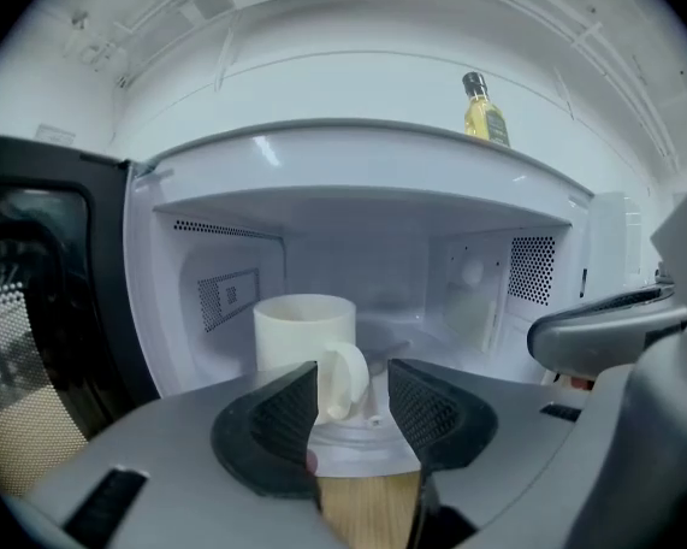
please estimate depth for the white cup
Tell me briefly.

Around 4.2 inches.

